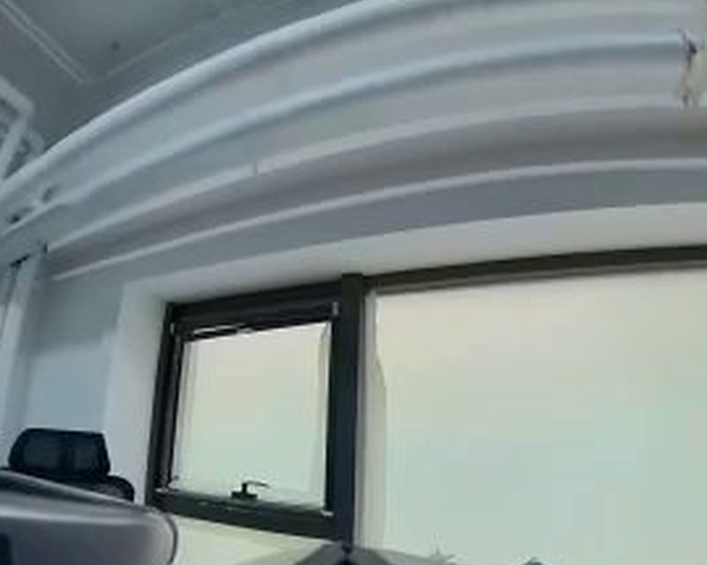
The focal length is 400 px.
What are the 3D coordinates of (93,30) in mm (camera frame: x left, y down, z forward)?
(1452, -1500, 1898)

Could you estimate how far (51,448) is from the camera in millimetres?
1079

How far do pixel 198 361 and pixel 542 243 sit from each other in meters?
1.438

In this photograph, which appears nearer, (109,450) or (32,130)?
(109,450)

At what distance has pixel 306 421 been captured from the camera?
137.4 centimetres

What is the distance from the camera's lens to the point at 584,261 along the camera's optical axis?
3.962 feet

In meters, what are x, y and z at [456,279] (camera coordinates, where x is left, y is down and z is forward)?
(-0.354, -0.014, 1.353)

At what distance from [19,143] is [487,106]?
7.135 ft

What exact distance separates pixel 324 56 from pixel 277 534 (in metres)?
1.453

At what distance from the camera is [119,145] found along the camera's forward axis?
1.070 meters

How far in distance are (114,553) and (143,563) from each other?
0.036 feet

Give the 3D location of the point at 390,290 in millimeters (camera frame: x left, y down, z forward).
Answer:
(-135, 27, 1450)

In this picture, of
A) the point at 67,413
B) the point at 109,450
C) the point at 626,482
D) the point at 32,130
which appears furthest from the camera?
the point at 32,130

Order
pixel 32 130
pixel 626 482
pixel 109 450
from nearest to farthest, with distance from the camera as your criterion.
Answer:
pixel 626 482, pixel 109 450, pixel 32 130

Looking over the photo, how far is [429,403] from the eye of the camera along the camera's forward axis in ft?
4.154

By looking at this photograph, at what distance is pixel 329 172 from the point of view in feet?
4.303

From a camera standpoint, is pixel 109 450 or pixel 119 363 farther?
pixel 119 363

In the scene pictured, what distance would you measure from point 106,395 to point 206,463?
493 millimetres

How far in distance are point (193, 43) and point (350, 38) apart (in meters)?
1.597

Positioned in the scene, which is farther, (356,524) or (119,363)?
(119,363)

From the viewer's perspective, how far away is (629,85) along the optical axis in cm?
83.2

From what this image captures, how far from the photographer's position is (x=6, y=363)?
1.457 meters

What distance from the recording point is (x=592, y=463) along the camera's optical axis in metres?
1.000
